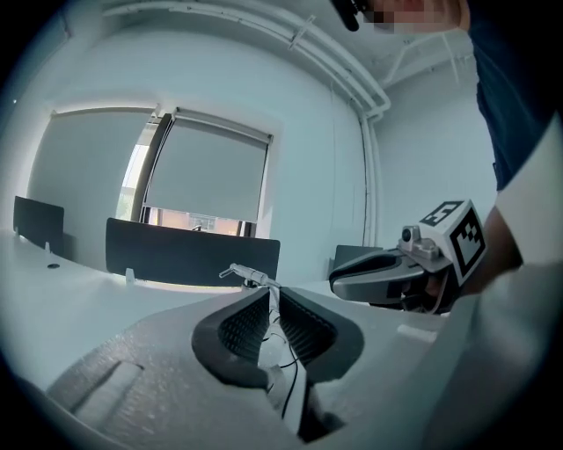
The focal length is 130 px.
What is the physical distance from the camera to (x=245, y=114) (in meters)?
0.737

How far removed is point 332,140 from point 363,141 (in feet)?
2.304

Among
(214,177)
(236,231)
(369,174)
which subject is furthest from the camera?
(369,174)

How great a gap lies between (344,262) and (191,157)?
4.090 feet

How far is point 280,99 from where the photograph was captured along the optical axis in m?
0.807

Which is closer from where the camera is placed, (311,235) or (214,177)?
(214,177)

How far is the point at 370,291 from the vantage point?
4.47 inches

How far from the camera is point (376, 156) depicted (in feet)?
4.382

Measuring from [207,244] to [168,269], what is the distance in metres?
0.199

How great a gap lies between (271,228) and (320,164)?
0.640m

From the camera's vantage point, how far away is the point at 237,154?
834 mm

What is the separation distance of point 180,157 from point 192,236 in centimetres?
55.1

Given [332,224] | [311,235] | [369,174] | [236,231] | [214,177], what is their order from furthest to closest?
[369,174] → [236,231] → [332,224] → [311,235] → [214,177]

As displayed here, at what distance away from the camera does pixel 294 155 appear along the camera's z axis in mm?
845

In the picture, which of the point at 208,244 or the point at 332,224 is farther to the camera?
the point at 332,224

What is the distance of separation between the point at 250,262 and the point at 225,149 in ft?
2.442

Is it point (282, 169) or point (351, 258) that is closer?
point (282, 169)

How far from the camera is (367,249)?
1031 millimetres

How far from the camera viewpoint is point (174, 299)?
1.274 feet

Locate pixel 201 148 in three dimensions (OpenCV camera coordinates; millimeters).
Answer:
(-512, -480, 715)

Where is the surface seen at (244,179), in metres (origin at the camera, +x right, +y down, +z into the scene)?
(-0.246, -0.295, 0.855)

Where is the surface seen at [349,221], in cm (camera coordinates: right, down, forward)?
(62.3, -1.2, 111.8)

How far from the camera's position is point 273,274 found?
64.7 cm
